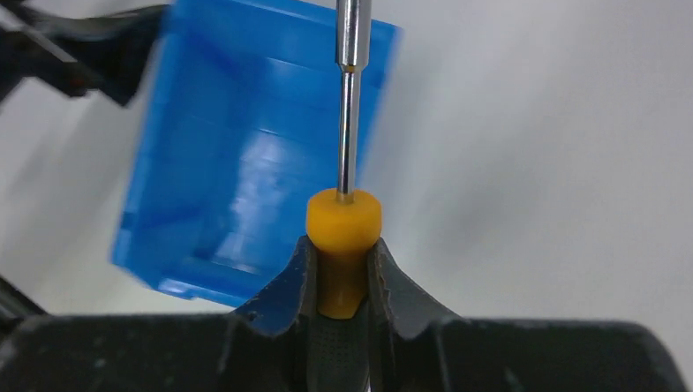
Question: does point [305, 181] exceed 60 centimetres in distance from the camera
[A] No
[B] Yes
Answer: [A] No

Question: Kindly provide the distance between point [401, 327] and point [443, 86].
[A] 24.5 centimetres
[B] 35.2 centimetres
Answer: [B] 35.2 centimetres

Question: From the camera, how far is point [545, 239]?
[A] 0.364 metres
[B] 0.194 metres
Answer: [A] 0.364 metres

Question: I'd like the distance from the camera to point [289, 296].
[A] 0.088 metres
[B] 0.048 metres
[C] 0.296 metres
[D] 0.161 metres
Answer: [A] 0.088 metres

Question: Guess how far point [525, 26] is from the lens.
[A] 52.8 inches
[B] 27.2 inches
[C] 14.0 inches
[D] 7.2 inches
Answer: [C] 14.0 inches

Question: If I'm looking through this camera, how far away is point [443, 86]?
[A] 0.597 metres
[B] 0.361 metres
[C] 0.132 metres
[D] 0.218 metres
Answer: [B] 0.361 metres

